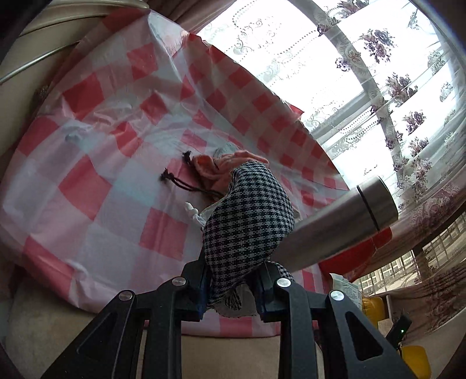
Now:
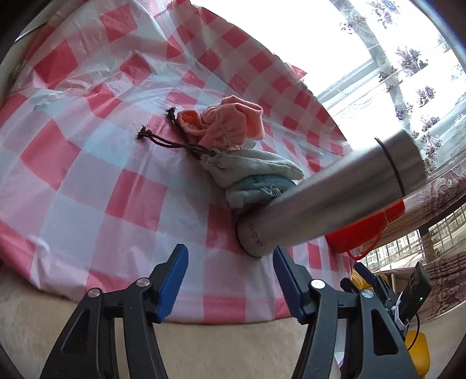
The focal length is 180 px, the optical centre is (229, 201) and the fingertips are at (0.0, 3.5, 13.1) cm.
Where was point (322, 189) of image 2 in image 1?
[313, 227]
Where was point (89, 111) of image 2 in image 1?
[117, 149]
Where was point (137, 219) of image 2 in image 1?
[165, 251]
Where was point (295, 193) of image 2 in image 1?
[293, 231]
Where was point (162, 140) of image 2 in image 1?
[183, 183]
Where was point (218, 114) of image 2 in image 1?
[232, 166]
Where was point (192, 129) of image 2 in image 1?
[207, 173]
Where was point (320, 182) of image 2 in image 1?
[313, 224]
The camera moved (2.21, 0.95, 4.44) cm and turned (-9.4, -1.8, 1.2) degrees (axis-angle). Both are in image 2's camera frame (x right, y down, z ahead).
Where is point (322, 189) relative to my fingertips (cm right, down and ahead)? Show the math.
In image 1: (313, 227)
Lens distortion: too large to triangulate
Depth: about 14.4 cm
Right of the camera: about 8.2 cm
Down from the camera: about -1.0 cm
Offset = (right, down, depth) - fingertips = (8.2, -1.0, 14.4) - (0.0, 3.5, 13.1) = (8.2, -4.5, 1.3) cm
Would the fingertips close on that exact spot? no
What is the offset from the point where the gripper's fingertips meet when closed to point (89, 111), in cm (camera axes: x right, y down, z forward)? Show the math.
In image 1: (117, 149)
Lens distortion: too large to triangulate
Depth: about 14.7 cm
Right of the camera: about -17.0 cm
Down from the camera: about -10.9 cm
Offset = (right, down, depth) - fingertips = (-17.0, -10.9, 14.7) - (0.0, 3.5, 13.1) = (-17.0, -14.4, 1.6) cm
Would the fingertips close on that exact spot? no
